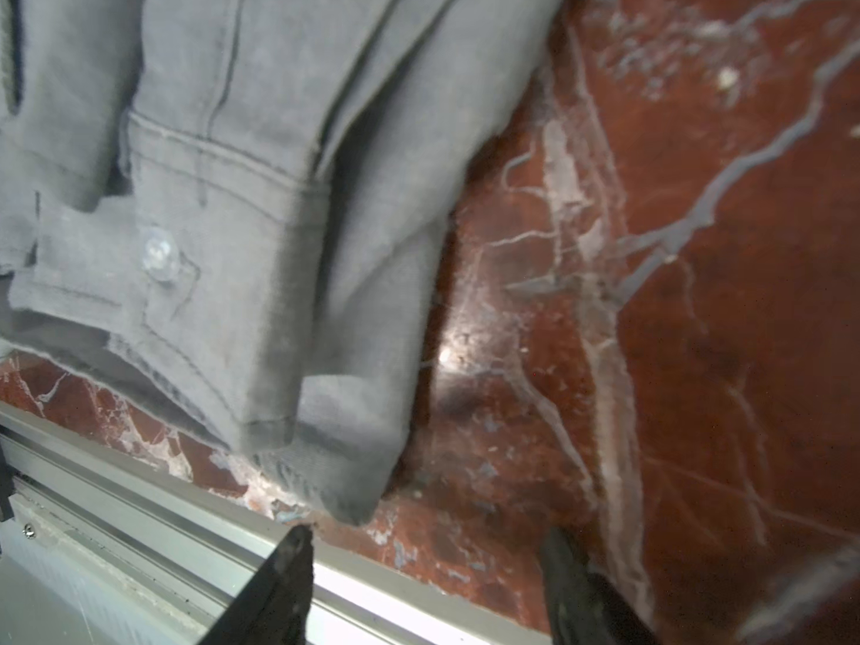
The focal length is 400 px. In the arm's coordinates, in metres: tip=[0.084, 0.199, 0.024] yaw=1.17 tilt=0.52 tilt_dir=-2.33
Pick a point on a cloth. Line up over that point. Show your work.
Cloth: pixel (188, 230)
Spot straight below the gripper: (444, 502)
Gap right in the picture ≈ -0.046 m
Gap up in the picture ≈ 0.067 m
Picture right, in the arm's axes = (cos(yaw), sin(yaw)) = (cos(1.17), sin(1.17)) = (0.390, 0.921)
Picture up, in the arm's axes = (-sin(yaw), cos(yaw)) = (-0.921, 0.390)
Move = gap right * picture right + gap up * picture up = -0.046 * (0.390, 0.921) + 0.067 * (-0.921, 0.390) = (-0.080, -0.016) m
Target = tip + move = (0.084, 0.199) + (-0.080, -0.016) = (0.004, 0.183) m
Length of the move = sqrt((-0.080)^2 + (-0.016)^2) = 0.082 m
Already lined up (within 0.02 m)? 0.082 >= 0.02, so no
